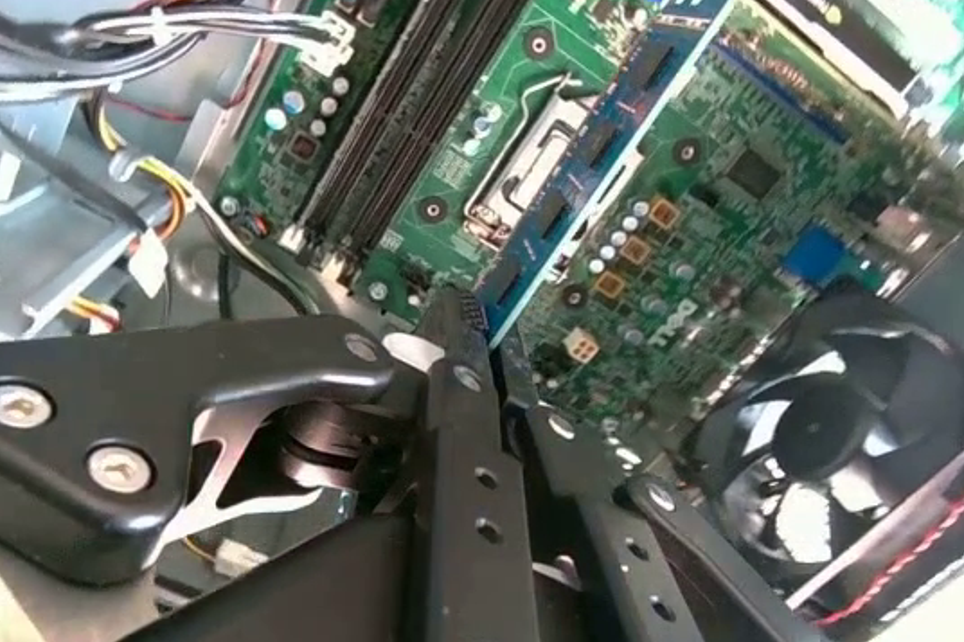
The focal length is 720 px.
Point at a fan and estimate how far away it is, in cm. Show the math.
Position in the image: (813, 463)
Edges: (721, 518), (934, 336)
Size in the image = √((934 − 721)² + (518 − 336)²) = 280 px
Actual size ≈ 9.3 cm
Depth = focal length × actual size ÷ size in the image = 720 × 9.3 ÷ 280 = 23.9 cm
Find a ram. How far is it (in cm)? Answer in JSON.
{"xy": [621, 124], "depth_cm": 14.5}
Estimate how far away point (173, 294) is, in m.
0.331
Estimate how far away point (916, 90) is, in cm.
21.3
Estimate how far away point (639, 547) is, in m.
0.098
